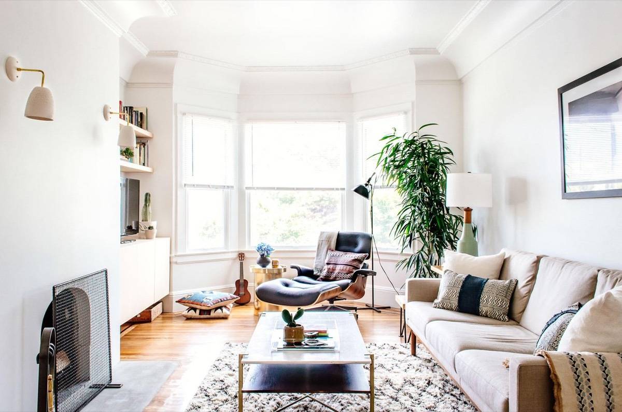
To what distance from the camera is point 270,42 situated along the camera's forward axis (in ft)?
14.5

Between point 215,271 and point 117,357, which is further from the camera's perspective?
point 215,271

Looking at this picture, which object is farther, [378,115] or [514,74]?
[378,115]

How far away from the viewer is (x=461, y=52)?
445cm

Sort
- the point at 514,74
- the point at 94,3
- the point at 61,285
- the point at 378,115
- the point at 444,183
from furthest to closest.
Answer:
the point at 378,115 → the point at 444,183 → the point at 514,74 → the point at 94,3 → the point at 61,285

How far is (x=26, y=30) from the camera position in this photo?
221cm

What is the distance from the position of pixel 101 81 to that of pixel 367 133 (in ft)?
10.4

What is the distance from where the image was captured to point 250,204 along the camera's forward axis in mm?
5508

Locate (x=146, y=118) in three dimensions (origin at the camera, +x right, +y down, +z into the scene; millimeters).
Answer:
(-1912, -1018, 4926)

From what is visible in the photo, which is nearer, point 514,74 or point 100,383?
point 100,383

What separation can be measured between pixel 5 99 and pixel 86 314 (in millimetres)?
1333

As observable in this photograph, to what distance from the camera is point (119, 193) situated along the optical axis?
3.32 metres

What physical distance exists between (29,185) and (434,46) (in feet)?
13.2

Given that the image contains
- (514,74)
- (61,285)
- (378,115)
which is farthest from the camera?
(378,115)

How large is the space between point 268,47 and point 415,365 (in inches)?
136

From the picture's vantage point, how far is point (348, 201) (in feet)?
17.8

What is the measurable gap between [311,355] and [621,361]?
55.8 inches

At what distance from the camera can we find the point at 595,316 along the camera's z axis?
5.85 ft

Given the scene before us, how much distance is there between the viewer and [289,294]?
159 inches

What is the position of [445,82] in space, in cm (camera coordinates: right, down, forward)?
(155, -142, 486)

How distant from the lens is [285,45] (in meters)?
4.50

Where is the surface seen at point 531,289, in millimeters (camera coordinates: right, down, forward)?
(1450, 547, 2777)

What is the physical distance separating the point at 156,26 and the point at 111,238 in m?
2.12
